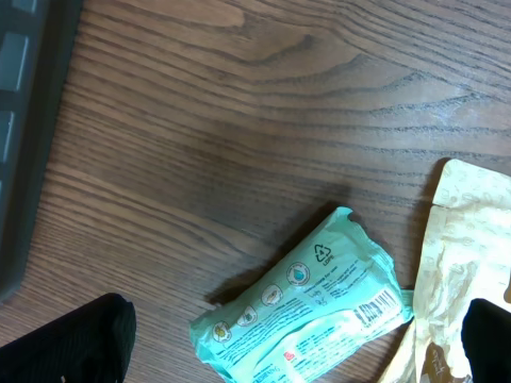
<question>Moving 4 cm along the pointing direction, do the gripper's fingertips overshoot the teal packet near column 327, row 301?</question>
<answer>No.</answer>
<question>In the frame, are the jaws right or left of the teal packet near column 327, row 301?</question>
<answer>left</answer>
